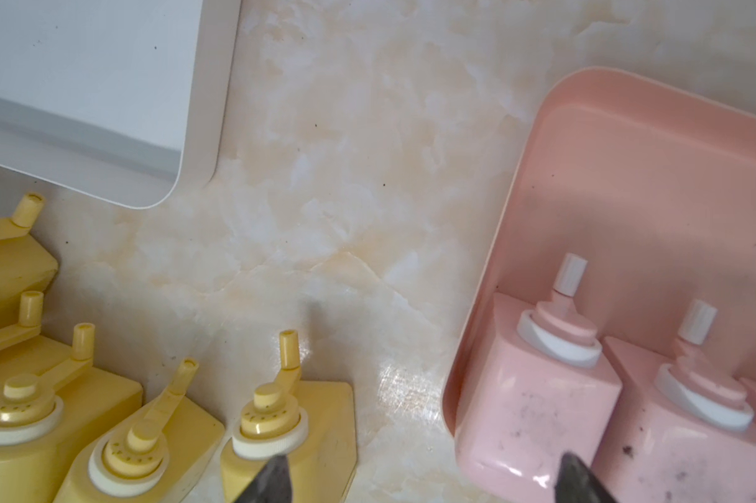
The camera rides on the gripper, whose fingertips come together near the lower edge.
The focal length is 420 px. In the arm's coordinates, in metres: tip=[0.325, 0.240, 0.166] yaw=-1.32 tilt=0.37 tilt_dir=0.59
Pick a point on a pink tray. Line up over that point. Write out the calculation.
Pink tray: at (745, 181)
Spot straight below the gripper: (458, 307)
Offset right in the image ≈ 0.148 m
Offset up in the image ≈ 0.069 m
Image right, in the arm's axes = (cos(yaw), sin(yaw)) = (cos(-1.32), sin(-1.32)) = (0.248, -0.969)
Image up, in the arm's axes = (-sin(yaw), cos(yaw)) = (0.969, 0.248)
Move = offset right × image right + offset up × image up = 0.148 × (0.248, -0.969) + 0.069 × (0.969, 0.248) = (0.104, -0.126) m
New position = tip + move = (0.325, 0.240) + (0.104, -0.126) = (0.429, 0.114) m
Distance to move = √(0.104² + (-0.126)²) = 0.163 m
Lined up before moving (within 0.02 m)? 0.163 ≥ 0.02, so no
